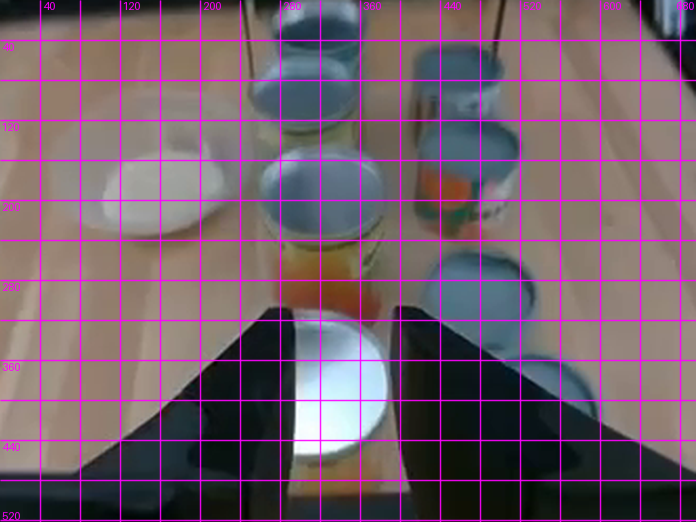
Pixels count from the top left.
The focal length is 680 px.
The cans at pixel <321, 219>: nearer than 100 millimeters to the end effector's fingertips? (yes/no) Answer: no
